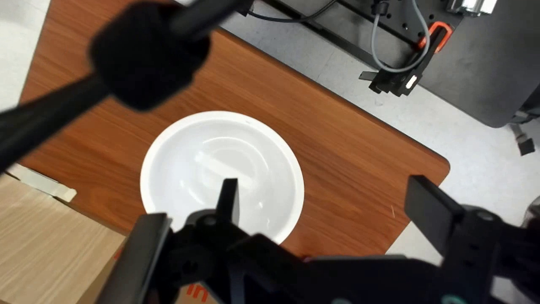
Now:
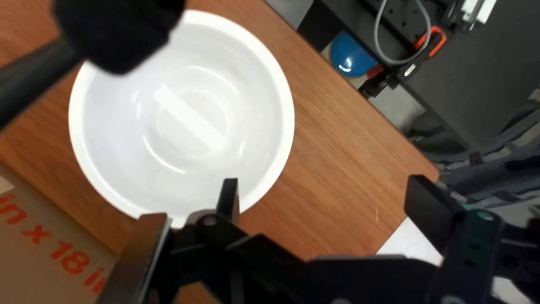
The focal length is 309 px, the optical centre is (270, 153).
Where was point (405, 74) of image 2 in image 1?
[407, 85]
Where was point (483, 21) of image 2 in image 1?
[489, 12]
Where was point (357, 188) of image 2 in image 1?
[372, 194]
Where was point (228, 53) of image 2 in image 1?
[239, 127]
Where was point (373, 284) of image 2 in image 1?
on the gripper
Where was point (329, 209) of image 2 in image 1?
[350, 214]
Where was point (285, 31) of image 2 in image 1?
[287, 78]
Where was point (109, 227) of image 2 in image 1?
hidden
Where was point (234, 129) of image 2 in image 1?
[260, 171]
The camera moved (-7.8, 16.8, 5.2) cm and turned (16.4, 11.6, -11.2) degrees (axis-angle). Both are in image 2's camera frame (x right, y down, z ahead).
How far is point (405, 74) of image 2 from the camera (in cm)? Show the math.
In image 1: (407, 85)
Lens distortion: small
Corrected for the turn = (407, 85) rotated by (-16.4, -11.6, 11.2) degrees = (338, 196)
Shift in y = 196 - 74 = 122 px
Pixels from centre = 196 - 153 = 43 px
Depth = (focal length * move down - pixels from centre * move ahead) / shift = (309 * 16.8 - 43 * 5.2) / 122 = (5191.2 - 223.6) / 122 = 4967.6 / 122 = 40.7 cm
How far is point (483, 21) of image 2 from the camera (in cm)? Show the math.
In image 1: (489, 12)
Lens distortion: small
Corrected for the turn = (489, 12) rotated by (-16.4, -11.6, 11.2) degrees = (407, 149)
Shift in y = 149 - 21 = 128 px
Pixels from centre = 149 - 153 = -4 px
Depth = (focal length * move down - pixels from centre * move ahead) / shift = (309 * 16.8 - (-4) * 5.2) / 128 = (5191.2 - (-20.8)) / 128 = 5212 / 128 = 40.7 cm
